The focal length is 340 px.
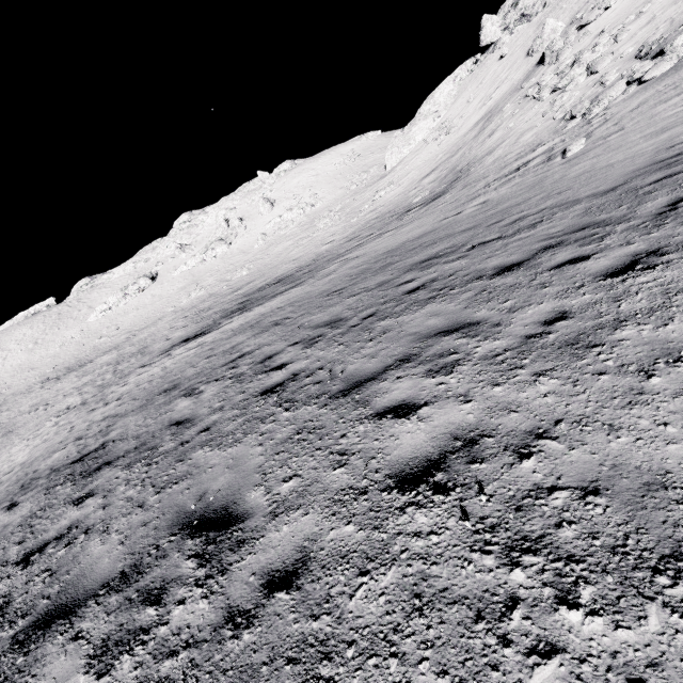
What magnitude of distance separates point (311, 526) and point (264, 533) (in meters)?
0.51

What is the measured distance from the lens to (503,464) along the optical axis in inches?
107

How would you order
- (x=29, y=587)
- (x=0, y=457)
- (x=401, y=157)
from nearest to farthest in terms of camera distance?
(x=29, y=587) < (x=0, y=457) < (x=401, y=157)

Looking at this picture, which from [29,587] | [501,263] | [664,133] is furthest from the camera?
[664,133]

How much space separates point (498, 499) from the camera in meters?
2.48

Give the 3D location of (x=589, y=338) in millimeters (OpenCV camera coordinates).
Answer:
(2669, -29, 3674)

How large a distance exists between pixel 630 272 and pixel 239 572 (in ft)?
18.7

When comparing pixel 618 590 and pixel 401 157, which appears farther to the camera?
pixel 401 157

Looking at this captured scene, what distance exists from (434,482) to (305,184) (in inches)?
2507

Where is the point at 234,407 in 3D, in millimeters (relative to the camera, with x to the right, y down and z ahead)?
(-2081, 1273, 6625)

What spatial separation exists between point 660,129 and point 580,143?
412cm

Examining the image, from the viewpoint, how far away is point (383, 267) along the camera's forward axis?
1280 centimetres

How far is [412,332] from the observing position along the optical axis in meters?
5.92

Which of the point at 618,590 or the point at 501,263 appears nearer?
the point at 618,590

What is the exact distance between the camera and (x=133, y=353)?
33.7 meters

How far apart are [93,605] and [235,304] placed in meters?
28.1

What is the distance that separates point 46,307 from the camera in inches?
2844

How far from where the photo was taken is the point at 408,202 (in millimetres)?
31188

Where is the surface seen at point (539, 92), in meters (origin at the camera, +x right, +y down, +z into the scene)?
(14.20, -17.88, 24.50)

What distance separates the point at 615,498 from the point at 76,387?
4018cm

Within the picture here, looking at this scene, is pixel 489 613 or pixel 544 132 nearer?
pixel 489 613

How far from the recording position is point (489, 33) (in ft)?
134

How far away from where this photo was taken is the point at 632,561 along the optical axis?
1837 mm
